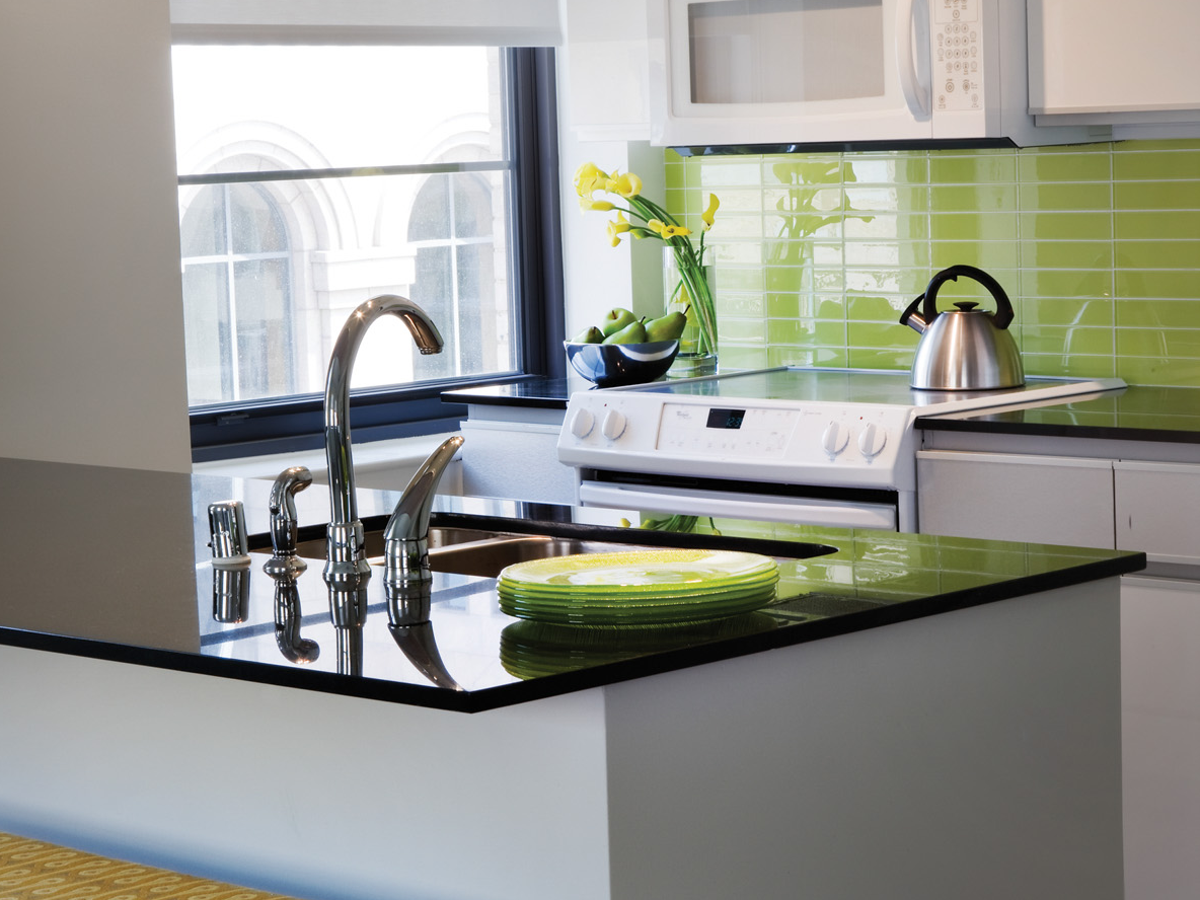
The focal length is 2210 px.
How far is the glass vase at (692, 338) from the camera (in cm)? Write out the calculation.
Opposite edges: (673, 255), (673, 377)
Actual size: about 28.5 cm
Size in the image = 377 - 255 = 122 px
Distance = focal length * actual size / size in the image = 2210 * 28.5 / 122 = 516.3 cm
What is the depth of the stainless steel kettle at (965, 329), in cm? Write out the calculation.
Opposite edges: (961, 264), (961, 392)
Actual size: about 25.2 cm
Size in the image = 392 - 264 = 128 px
Distance = focal length * actual size / size in the image = 2210 * 25.2 / 128 = 435.1 cm
